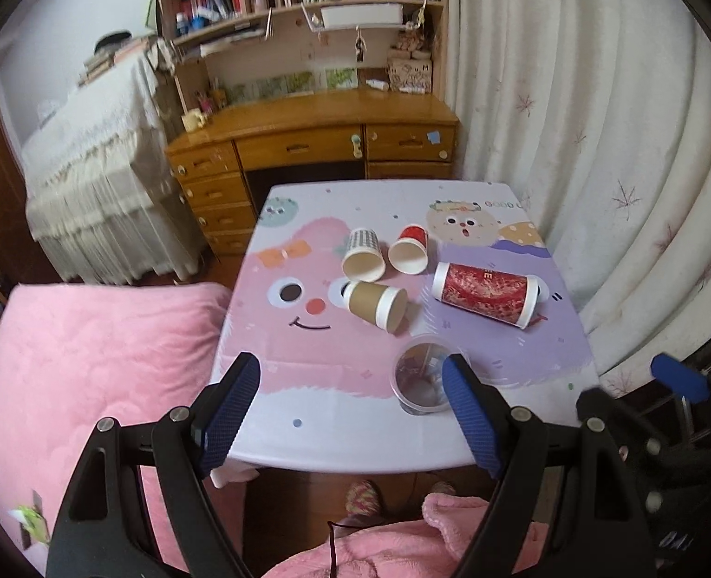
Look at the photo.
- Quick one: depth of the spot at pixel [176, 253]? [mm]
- Approximately 1372 mm.
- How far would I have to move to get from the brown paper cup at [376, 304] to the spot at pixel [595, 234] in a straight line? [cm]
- That's roughly 45 cm.
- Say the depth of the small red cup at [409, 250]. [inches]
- Estimated at 21 in.
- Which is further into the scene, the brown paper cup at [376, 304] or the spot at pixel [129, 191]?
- That's the spot at pixel [129, 191].
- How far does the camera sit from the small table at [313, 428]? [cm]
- 38 cm or so.
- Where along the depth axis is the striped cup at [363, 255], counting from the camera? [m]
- Roughly 0.51 m from the viewpoint.
